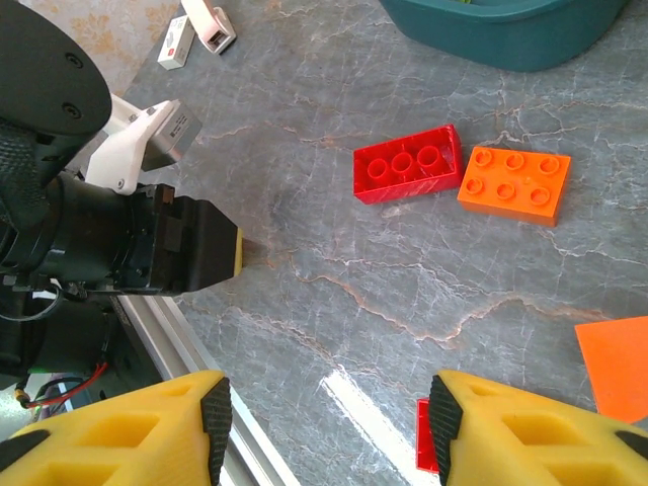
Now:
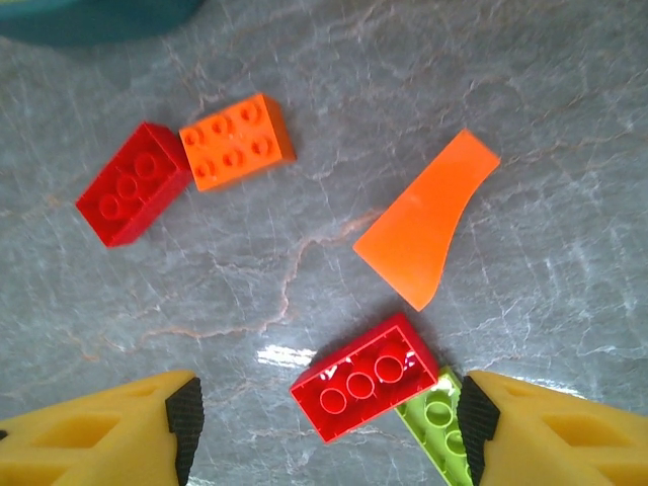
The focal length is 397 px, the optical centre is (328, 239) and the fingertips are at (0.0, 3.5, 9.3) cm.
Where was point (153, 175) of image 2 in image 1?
[429, 166]
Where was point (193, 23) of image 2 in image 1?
[538, 76]
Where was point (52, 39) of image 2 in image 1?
[422, 35]
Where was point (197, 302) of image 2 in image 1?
[382, 280]
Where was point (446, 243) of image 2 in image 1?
out of view
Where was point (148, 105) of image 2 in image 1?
[453, 116]
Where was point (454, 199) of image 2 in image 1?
out of view
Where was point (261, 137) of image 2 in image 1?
[545, 190]
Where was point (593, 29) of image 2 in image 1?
out of view
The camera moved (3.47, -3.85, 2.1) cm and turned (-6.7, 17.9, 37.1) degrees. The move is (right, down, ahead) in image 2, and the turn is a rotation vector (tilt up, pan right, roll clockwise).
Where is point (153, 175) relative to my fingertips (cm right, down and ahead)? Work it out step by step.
Same point in image 1: (429, 166)
Lens distortion: small
Corrected for the turn = (429, 166) rotated by (6.7, -17.9, -37.1) degrees = (232, 112)
Shift in x = 232 − 153 = 79 px
Pixels from centre = 232 − 328 = -96 px
Depth = (focal length × move right − pixels from centre × move ahead) / shift = (397 × 3.47 − (-96) × 2.1) / 79 = (1377.59 − (-201.6)) / 79 = 1579.19 / 79 = 20.0 cm
Right of the camera = (x − centre x) × depth / focal length = (153 − 328) × 20.0 / 397 = -8.8 cm
Down from the camera = (y − centre y) × depth / focal length = (175 − 239) × 20.0 / 397 = -3.2 cm
Offset = (right, down, depth) − fingertips = (-8.8, -3.2, 20.0) − (0.0, 3.5, 9.3) = (-8.8, -6.7, 10.7) cm
Would closing now pinch that exact spot? no
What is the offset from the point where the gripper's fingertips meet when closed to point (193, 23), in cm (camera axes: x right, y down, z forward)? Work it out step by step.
Same point in image 1: (538, 76)
Lens distortion: small
Corrected for the turn = (538, 76) rotated by (6.7, -17.9, -37.1) degrees = (264, -24)
Shift in x = 264 − 193 = 71 px
Pixels from centre = 264 − 328 = -64 px
Depth = (focal length × move right − pixels from centre × move ahead) / shift = (397 × 3.47 − (-64) × 2.1) / 71 = (1377.59 − (-134.4)) / 71 = 1511.99 / 71 = 21.3 cm
Right of the camera = (x − centre x) × depth / focal length = (193 − 328) × 21.3 / 397 = -7.2 cm
Down from the camera = (y − centre y) × depth / focal length = (23 − 239) × 21.3 / 397 = -11.6 cm
Offset = (right, down, depth) − fingertips = (-7.2, -11.6, 21.3) − (0.0, 3.5, 9.3) = (-7.2, -15.1, 12.0) cm
Would closing now pinch that exact spot? no
